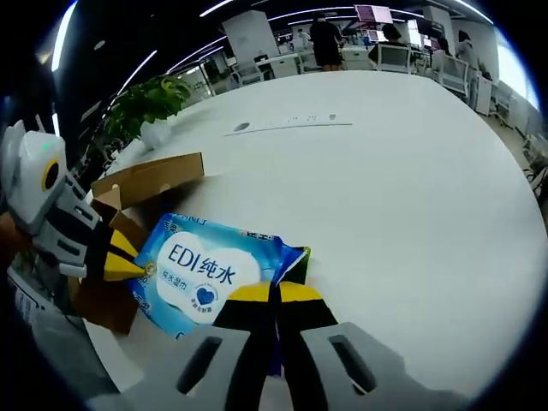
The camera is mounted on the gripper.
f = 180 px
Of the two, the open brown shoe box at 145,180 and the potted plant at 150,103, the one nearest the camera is the open brown shoe box.
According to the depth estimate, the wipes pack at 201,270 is 13.6 cm from the camera.
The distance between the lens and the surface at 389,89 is 37.7 cm.
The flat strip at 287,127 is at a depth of 33.7 cm.
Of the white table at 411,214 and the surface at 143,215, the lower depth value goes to the white table at 411,214.
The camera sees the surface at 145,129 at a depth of 52.3 cm.
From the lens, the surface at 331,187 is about 20.2 cm away.
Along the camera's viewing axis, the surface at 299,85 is 56.3 cm out.
